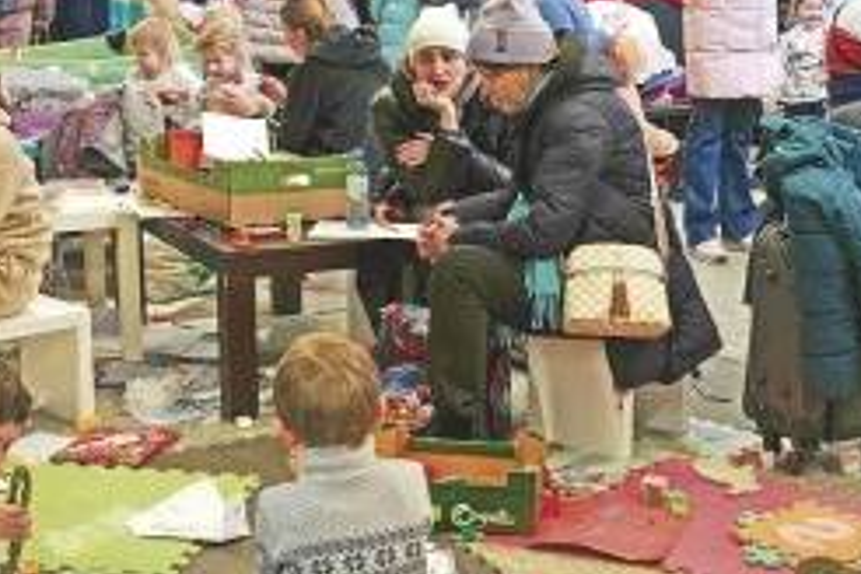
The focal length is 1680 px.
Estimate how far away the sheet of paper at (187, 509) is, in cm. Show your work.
Opposite edges: (126, 524), (250, 524)
True span ≈ 29.6 cm
Apparent span = 250 − 126 = 124 px
Distance from the camera = focal length × true span ÷ apparent span = 1680 × 29.6 ÷ 124 = 401.0 cm
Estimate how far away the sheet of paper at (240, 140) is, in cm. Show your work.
Opposite edges: (201, 137), (270, 137)
True span ≈ 20.8 cm
Apparent span = 270 − 201 = 69 px
Distance from the camera = focal length × true span ÷ apparent span = 1680 × 20.8 ÷ 69 = 506.4 cm
